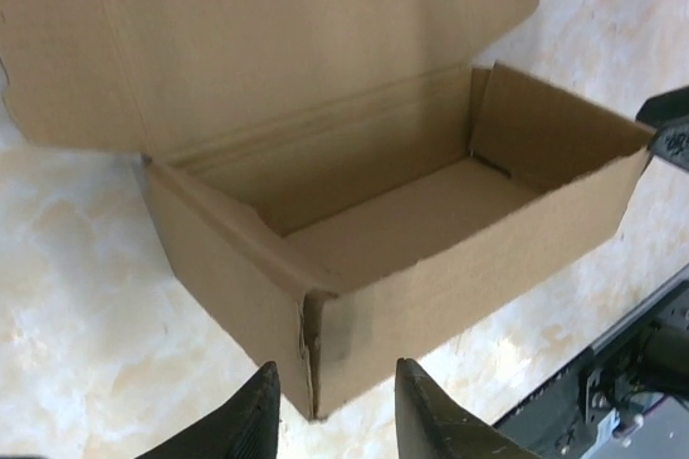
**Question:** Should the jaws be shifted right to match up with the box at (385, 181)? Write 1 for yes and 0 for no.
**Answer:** 1

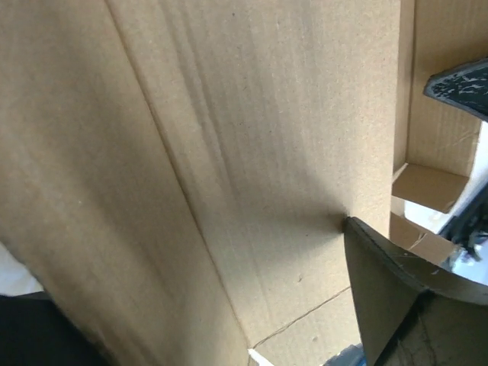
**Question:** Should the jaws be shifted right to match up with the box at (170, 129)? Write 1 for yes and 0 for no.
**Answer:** 0

